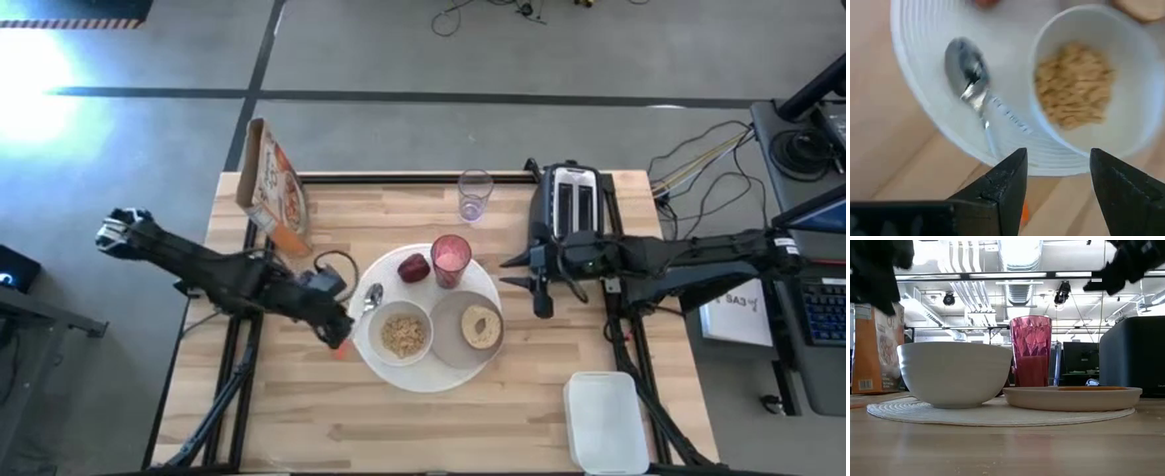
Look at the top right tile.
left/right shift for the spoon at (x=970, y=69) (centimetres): left: 8.1
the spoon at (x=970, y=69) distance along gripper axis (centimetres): 12.2
